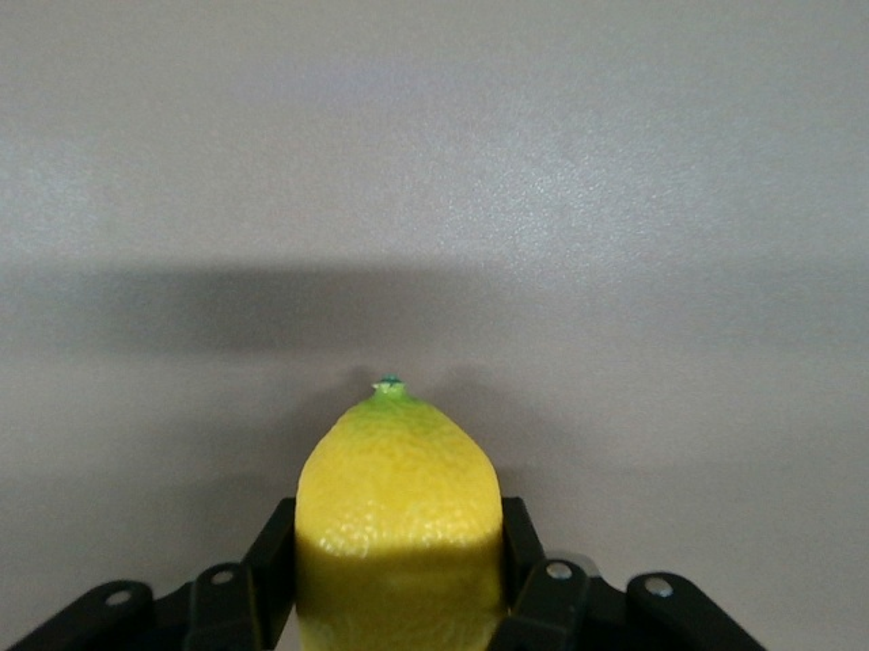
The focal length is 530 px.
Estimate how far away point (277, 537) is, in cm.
13.1
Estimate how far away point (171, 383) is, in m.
0.17
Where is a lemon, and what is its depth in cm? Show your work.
Pixel: (399, 494)
Edge pixels: (296, 513), (501, 513)
Apparent size = 501 - 296 = 205 px
Physical size ≈ 5.1 cm
Depth = focal length · physical size / apparent size = 530 · 5.1 / 205 = 13.2 cm
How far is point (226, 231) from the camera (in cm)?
16.6
